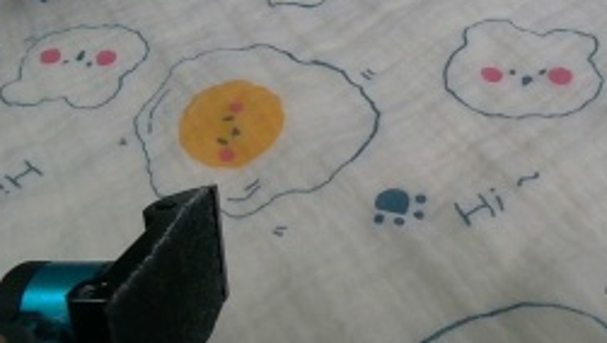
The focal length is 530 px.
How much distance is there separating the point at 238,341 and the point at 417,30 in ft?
0.432

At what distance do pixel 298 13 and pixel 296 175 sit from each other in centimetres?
8.4

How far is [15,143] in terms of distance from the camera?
0.663 feet

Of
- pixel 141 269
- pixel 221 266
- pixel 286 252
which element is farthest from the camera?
pixel 286 252

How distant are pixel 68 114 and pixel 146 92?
2.9 centimetres

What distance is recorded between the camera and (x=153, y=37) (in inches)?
8.98

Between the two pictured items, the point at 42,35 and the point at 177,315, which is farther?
the point at 42,35

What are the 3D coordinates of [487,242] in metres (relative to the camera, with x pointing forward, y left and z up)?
(0.140, -0.051, -0.020)

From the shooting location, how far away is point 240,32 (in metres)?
0.219

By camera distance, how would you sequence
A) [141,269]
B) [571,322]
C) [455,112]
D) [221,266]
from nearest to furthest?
1. [141,269]
2. [221,266]
3. [571,322]
4. [455,112]

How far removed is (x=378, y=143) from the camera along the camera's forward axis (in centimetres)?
16.9

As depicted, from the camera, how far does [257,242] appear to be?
15.5 centimetres

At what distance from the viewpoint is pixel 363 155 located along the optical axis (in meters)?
0.167

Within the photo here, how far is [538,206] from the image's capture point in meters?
0.143

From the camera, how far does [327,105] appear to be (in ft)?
0.604

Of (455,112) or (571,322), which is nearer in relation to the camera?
(571,322)

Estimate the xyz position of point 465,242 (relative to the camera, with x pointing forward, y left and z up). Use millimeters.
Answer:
(141, -45, -20)

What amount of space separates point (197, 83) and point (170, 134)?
25mm

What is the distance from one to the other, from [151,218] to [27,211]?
0.112 m

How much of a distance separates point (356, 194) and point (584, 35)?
10.5 cm

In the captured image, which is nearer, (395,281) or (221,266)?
(221,266)

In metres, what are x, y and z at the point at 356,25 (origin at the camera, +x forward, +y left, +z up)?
(0.209, -0.021, 0.057)

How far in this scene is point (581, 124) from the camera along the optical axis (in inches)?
6.22
